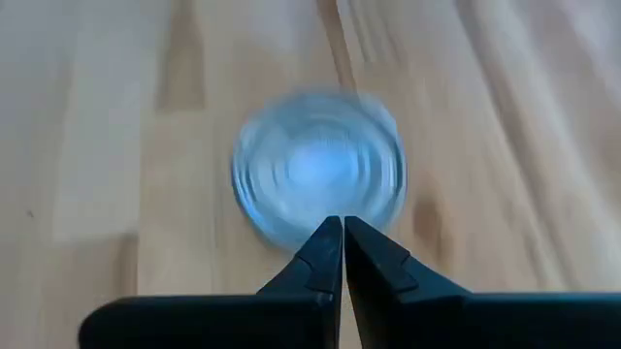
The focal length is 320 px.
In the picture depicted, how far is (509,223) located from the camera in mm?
179

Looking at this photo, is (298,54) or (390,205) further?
(298,54)

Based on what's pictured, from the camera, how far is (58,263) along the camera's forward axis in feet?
0.519

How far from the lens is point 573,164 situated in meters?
0.194

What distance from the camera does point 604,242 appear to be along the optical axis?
0.179 m

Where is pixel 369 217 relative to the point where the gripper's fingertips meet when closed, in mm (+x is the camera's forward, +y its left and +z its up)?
(64, -19, -5)

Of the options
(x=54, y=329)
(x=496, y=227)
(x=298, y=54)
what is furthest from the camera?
(x=298, y=54)

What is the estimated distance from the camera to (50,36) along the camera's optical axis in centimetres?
20.2

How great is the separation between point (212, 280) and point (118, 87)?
13.2cm

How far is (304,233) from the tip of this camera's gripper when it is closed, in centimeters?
6.2

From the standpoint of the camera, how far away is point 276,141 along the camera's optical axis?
0.183 meters

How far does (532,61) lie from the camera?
0.720 ft

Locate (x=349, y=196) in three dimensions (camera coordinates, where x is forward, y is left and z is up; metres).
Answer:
(0.175, -0.020, -0.012)

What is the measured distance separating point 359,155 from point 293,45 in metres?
0.091

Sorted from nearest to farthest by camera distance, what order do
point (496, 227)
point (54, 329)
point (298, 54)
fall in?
point (54, 329)
point (496, 227)
point (298, 54)

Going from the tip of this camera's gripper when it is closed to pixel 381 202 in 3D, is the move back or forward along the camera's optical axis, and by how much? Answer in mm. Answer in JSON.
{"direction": "forward", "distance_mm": 67}

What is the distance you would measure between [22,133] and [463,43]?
28.4 cm

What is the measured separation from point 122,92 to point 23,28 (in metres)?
0.084

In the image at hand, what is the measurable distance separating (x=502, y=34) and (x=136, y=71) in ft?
0.827

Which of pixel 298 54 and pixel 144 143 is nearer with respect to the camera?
pixel 144 143

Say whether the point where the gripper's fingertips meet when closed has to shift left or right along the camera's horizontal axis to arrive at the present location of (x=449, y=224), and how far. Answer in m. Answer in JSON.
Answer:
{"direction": "right", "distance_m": 0.066}

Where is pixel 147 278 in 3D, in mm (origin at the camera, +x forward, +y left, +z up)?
(158, 85, -52)

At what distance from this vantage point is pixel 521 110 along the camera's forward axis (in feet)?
0.674

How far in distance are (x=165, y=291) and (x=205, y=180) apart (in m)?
0.060

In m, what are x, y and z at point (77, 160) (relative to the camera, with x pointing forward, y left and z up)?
(0.176, 0.134, 0.008)

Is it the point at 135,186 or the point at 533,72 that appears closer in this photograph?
the point at 135,186

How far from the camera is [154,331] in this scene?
0.036 m
